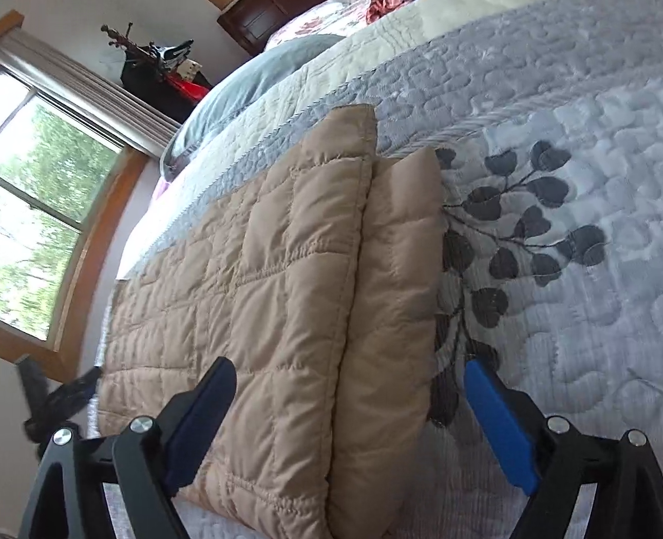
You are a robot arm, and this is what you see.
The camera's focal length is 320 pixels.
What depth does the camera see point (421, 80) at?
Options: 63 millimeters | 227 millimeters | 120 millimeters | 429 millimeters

227 millimeters

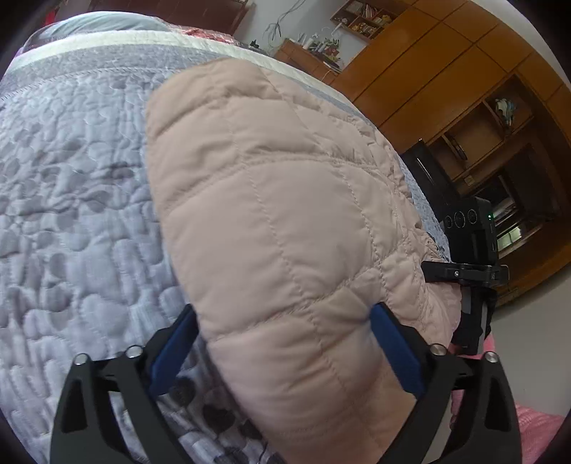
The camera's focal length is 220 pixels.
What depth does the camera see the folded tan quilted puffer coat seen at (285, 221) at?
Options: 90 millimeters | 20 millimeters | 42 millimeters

90 millimeters

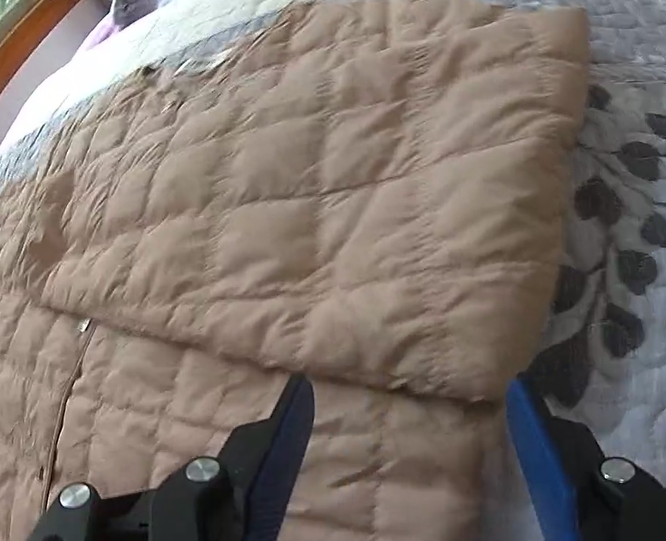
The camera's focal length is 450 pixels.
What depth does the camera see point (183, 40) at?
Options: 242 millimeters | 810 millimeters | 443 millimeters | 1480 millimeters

443 millimeters

